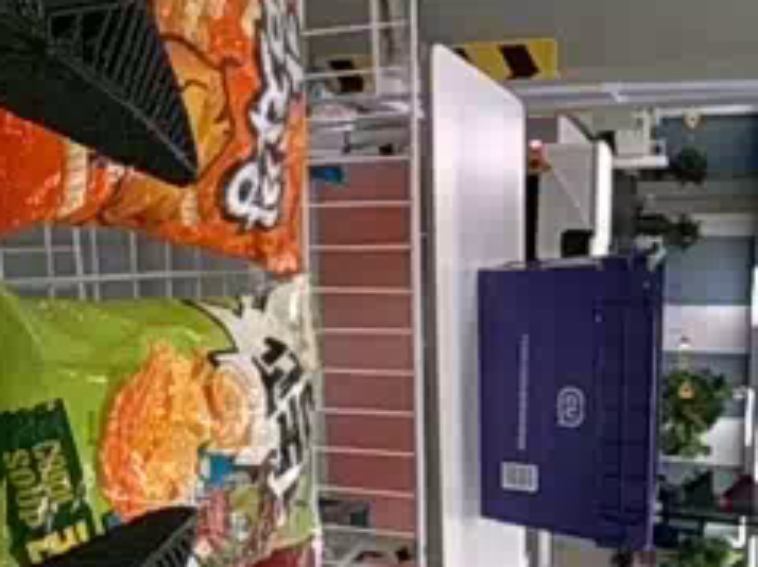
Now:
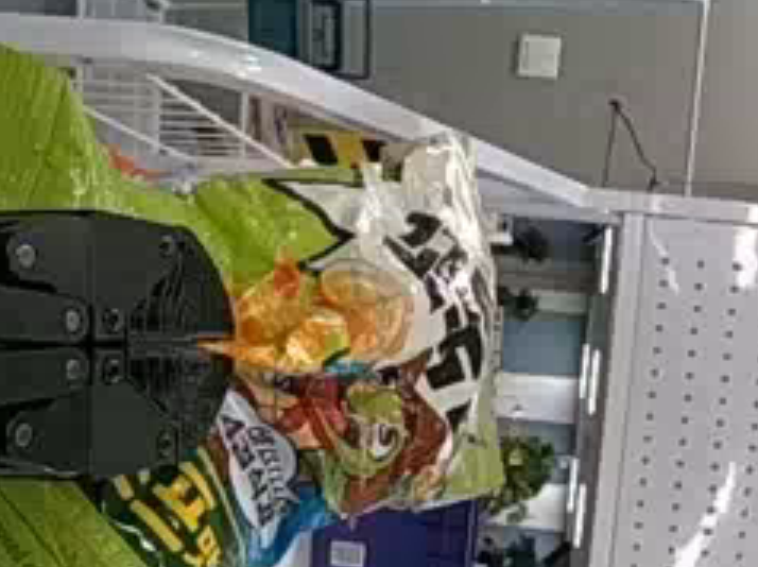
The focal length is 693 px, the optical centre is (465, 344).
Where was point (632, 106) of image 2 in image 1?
out of view
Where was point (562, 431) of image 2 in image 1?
[734, 362]
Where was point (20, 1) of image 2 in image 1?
out of view
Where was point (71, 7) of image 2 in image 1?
out of view
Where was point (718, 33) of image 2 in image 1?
out of view
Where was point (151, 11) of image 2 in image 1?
out of view
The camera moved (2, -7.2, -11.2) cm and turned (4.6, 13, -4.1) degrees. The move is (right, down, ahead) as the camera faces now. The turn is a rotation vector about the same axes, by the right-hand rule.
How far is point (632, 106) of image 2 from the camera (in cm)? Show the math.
In image 1: out of view, so can't triangulate
Depth by eye ≈ 209.9 cm
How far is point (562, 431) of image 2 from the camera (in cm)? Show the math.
In image 1: (734, 362)
Lens distortion: small
Without the rotation = (734, 362) rotated by (-4.6, -13, 4.1) degrees = (562, 428)
Shift in y = 428 - 431 = -3 px, too small to triangulate
Depth by eye ≈ 955.9 cm
